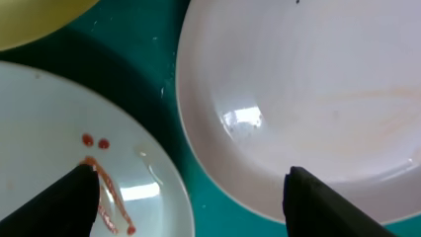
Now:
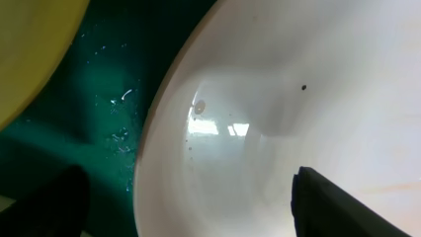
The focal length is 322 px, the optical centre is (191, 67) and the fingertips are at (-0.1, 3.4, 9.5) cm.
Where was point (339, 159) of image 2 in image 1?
[322, 68]
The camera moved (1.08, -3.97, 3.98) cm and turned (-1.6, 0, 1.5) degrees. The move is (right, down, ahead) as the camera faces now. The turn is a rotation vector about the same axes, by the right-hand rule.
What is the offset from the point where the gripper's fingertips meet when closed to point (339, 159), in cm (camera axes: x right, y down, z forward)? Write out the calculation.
In image 1: (322, 68)
Lens distortion: small
Corrected for the turn = (322, 68) rotated by (1.6, 0, -1.5) degrees = (322, 56)
Parallax in y = 56 - 159 = -103 px
Pixels from centre = 56 - 67 = -11 px
Depth = (focal length * move down - pixels from centre * move ahead) / parallax = (322 * (-3.97) - (-11) * 3.98) / (-103) = (-1278.34 - (-43.78)) / (-103) = -1234.56 / (-103) = 12.0 cm
Right of the camera = (x - centre x) * depth / focal length = (339 - 191) * 12.0 / 322 = 5.5 cm
Down from the camera = (y - centre y) * depth / focal length = (159 - 67) * 12.0 / 322 = 3.4 cm
Offset = (right, down, depth) - fingertips = (5.5, 3.4, 12.0) - (-0.1, 3.4, 9.5) = (5.6, 0.0, 2.5) cm
Between the fingers? no
